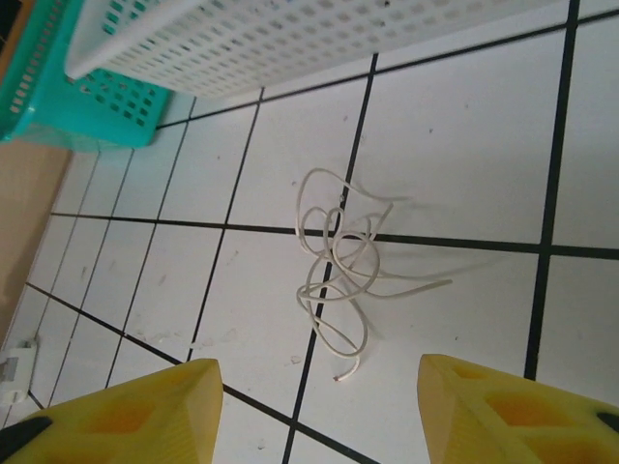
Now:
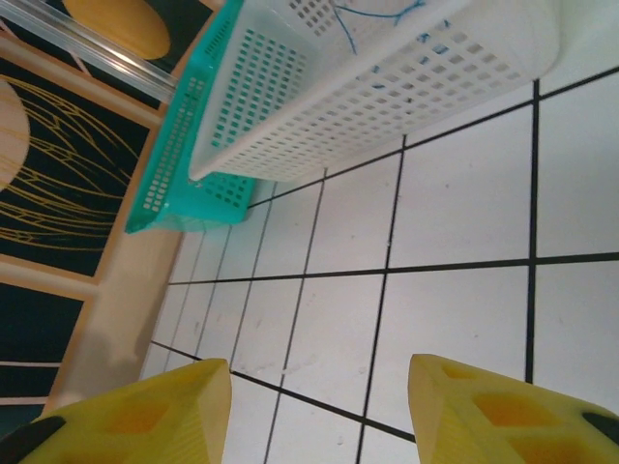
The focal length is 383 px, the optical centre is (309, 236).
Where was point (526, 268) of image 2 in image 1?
[536, 256]
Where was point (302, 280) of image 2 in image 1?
[222, 232]
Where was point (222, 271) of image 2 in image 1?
[120, 206]
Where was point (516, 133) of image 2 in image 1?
[538, 69]
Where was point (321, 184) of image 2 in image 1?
[256, 108]
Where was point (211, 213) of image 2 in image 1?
[103, 129]
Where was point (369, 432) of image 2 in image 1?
[300, 439]
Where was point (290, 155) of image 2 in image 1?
[217, 59]
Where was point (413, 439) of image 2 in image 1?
[358, 458]
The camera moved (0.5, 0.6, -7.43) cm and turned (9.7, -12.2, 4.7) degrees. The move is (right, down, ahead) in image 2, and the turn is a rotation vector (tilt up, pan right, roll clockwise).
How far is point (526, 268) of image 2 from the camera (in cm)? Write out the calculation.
Same point in image 1: (536, 256)
Lens distortion: small
Without the rotation = (536, 256) rotated by (-9.7, 12.2, -4.7) degrees = (675, 305)
Disparity in x = 675 − 526 = 149 px
Pixels from centre = 675 − 309 = 366 px
Depth = (focal length × move right − pixels from centre × move ahead) ÷ disparity = (383 × 0.5 − 366 × (-7.43)) ÷ 149 = (191.5 − (-2719.38)) ÷ 149 = 2910.88 ÷ 149 = 19.5 cm
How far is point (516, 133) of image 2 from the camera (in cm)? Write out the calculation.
Same point in image 1: (538, 69)
Lens distortion: small
Without the rotation = (538, 69) rotated by (-9.7, 12.2, -4.7) degrees = (631, 99)
Disparity in x = 631 − 516 = 115 px
Pixels from centre = 631 − 309 = 322 px
Depth = (focal length × move right − pixels from centre × move ahead) ÷ disparity = (383 × 0.5 − 322 × (-7.43)) ÷ 115 = (191.5 − (-2392.46)) ÷ 115 = 2583.96 ÷ 115 = 22.5 cm
